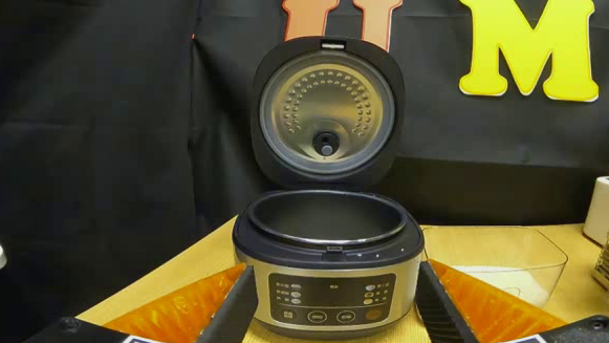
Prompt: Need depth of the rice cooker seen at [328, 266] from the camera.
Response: 28.5 cm

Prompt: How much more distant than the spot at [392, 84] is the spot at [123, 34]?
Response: 28.4 cm

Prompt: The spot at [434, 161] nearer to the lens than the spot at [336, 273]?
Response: no

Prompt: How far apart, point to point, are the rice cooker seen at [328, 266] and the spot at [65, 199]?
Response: 73.9 cm

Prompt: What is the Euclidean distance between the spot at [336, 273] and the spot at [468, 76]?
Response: 58.0 cm

